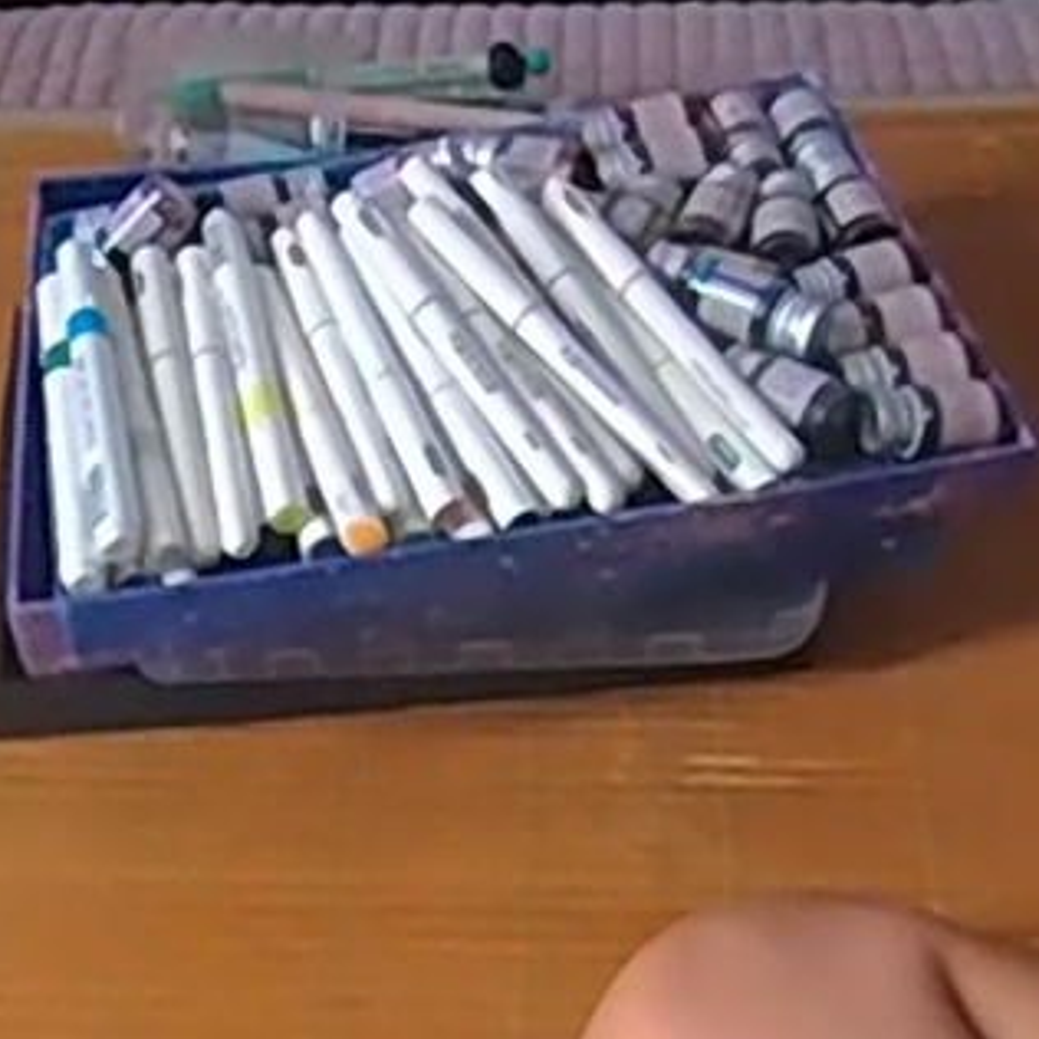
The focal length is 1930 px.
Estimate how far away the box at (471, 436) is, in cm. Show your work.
Endpoints: (0, 590), (1037, 449)
Real size ≈ 34.4 cm
Apparent size = √((1037 - 0)² + (590 - 449)²) = 1047 px
Depth = focal length × real size / apparent size = 1930 × 34.4 / 1047 = 63.4 cm
